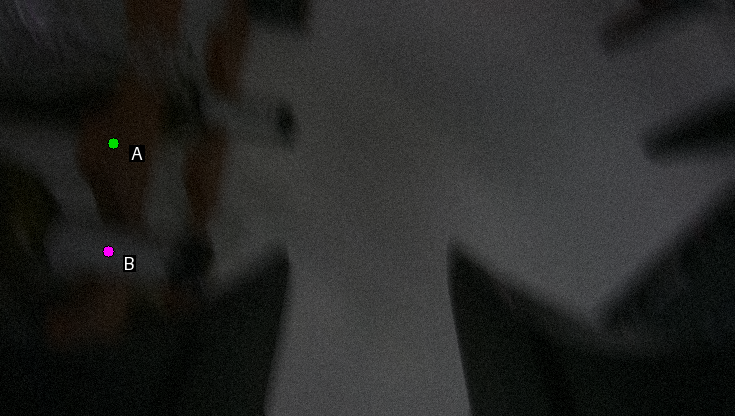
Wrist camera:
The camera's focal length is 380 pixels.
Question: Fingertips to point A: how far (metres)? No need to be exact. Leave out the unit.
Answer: 0.14

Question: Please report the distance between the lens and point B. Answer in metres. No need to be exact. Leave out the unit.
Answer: 0.18

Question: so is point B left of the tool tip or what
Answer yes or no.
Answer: Yes.

